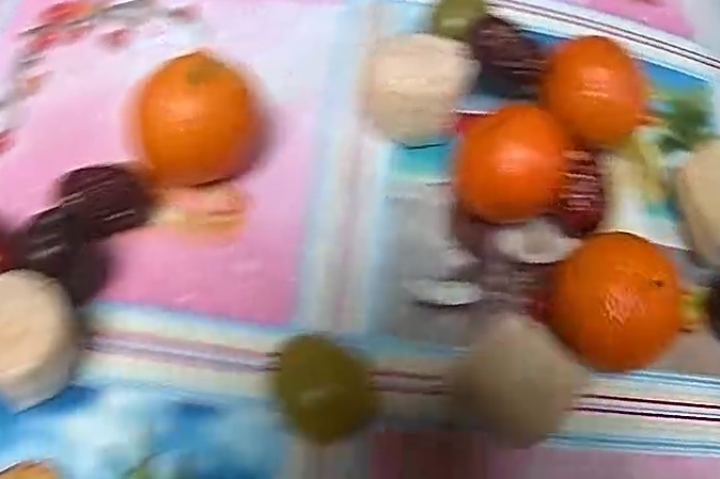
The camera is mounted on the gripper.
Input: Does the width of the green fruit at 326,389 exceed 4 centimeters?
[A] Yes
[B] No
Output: B
